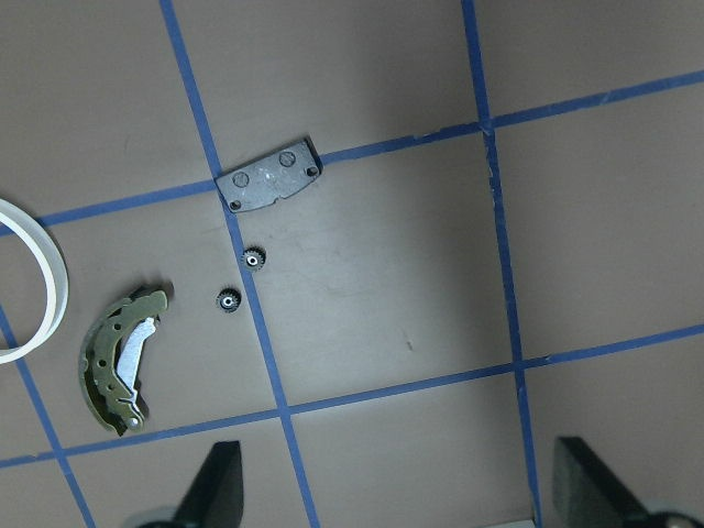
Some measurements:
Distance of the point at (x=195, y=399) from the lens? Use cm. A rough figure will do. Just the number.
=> 52
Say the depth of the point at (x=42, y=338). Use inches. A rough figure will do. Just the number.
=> 19
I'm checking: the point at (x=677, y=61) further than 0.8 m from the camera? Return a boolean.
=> False
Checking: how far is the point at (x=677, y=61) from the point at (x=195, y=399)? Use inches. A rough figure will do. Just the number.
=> 21
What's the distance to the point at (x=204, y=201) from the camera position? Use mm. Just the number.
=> 461
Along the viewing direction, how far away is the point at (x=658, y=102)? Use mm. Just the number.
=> 443
